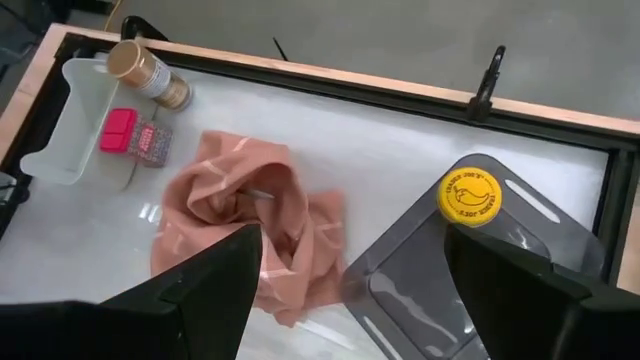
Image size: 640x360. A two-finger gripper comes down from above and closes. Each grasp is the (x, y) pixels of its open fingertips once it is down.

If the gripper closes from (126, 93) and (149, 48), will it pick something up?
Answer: Yes

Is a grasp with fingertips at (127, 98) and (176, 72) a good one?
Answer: No

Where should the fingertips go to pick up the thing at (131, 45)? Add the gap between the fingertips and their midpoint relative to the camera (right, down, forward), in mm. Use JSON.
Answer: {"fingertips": [[123, 92], [156, 48]], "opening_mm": 79, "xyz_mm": [-272, -160, 466]}

